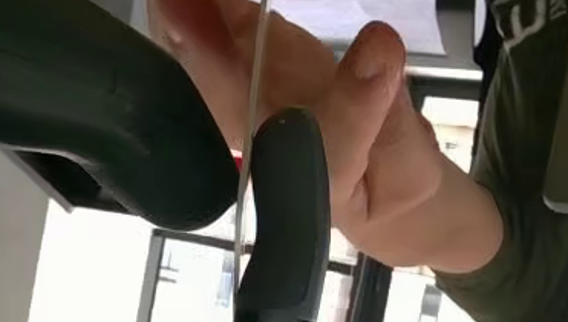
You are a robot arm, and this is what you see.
* **farther from viewpoint the surface at column 169, row 259 vs the surface at column 467, row 49:** The surface at column 169, row 259
* **the surface at column 3, row 184 z-depth:** 11.1 feet
* **the surface at column 406, row 278 camera distance:** 12.0 feet
* **camera depth of the surface at column 204, row 275:** 13.1 feet
* **the surface at column 458, row 85 depth from viewpoint:** 12.7 feet
